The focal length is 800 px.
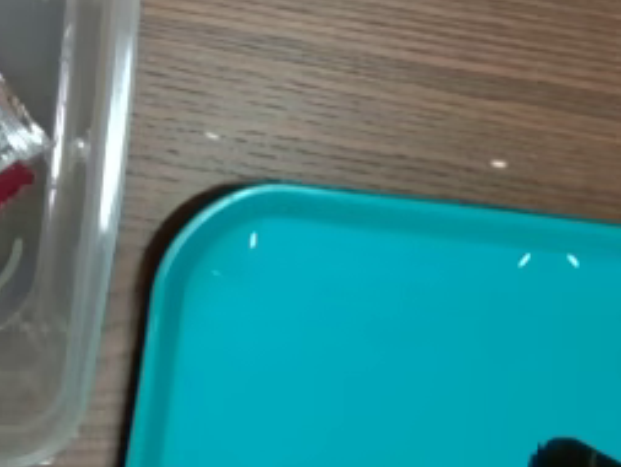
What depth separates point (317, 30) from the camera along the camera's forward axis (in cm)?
31.5

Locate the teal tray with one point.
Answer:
(514, 360)

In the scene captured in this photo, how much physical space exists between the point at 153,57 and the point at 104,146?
11.5 cm

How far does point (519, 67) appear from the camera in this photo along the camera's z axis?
0.345m

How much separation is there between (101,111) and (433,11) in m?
0.183

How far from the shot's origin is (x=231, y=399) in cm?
31.7

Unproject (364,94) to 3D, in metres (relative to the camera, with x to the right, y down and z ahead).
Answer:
(0.020, -0.055, 0.325)

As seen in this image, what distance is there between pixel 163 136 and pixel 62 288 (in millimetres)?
69

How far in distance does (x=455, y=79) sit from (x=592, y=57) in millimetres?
62

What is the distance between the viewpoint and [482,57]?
339mm

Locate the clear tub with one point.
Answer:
(89,38)

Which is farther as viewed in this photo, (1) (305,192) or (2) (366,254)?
(2) (366,254)

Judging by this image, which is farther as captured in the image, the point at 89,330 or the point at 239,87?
the point at 239,87

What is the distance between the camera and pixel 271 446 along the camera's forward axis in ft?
1.063

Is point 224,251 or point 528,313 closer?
point 224,251

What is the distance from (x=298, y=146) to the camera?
31.8cm

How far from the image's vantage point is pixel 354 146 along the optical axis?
0.326 metres

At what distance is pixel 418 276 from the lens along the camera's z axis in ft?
1.103

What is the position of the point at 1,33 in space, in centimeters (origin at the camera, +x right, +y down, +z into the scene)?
(-11.2, -7.3, 27.3)
